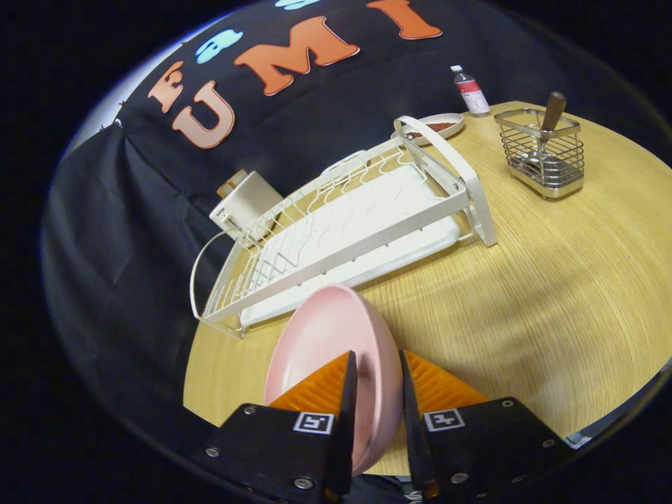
How far into the scene is pixel (x=344, y=102), counting from the camera? [inches] Leave out the unit.
22.2
Does the camera see the worktop near (x=547, y=295) at a greater distance than the dish rack near (x=351, y=224)? Reply YES or NO.
NO.
the depth at pixel (x=366, y=267)? [inches] Leave out the unit.
10.5
Camera-to-pixel (x=231, y=221) range? [inches] Leave out the unit.
20.6
Out of pixel (x=556, y=332) and pixel (x=549, y=234), which is closer in?
pixel (x=556, y=332)
